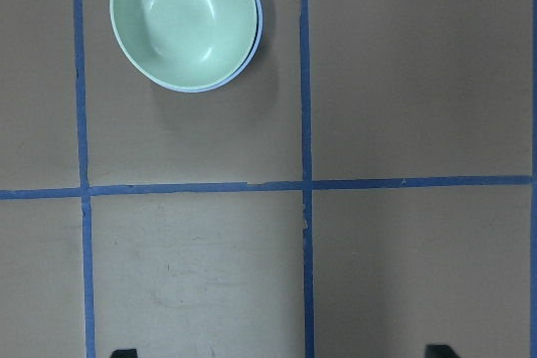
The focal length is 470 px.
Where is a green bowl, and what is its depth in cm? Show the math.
Location: (182, 1)
Edges: (111, 18), (256, 18)
Apparent size = 256 - 111 = 145 px
True size ≈ 13.8 cm
Distance from the camera = focal length × true size / apparent size = 470 × 13.8 / 145 = 44.7 cm
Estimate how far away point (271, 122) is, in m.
0.503
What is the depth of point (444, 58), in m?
0.493
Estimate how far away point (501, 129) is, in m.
0.493
